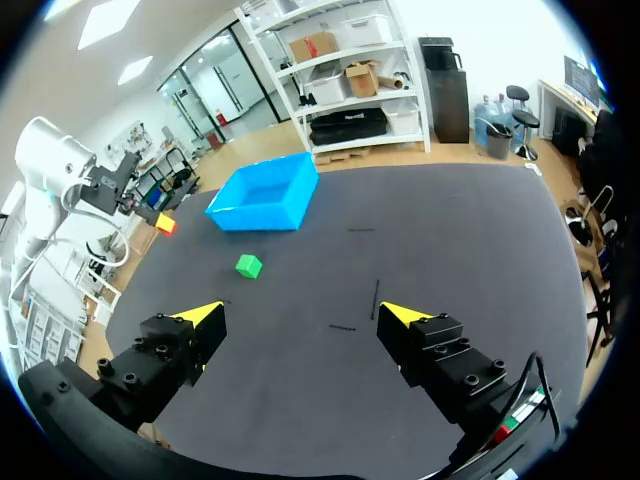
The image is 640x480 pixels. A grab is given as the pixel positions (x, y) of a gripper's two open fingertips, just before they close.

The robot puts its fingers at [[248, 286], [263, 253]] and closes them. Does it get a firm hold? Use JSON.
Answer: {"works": true}

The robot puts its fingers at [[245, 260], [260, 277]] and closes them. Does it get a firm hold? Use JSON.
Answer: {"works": true}

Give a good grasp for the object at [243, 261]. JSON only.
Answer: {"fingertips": [[240, 283], [263, 255]]}

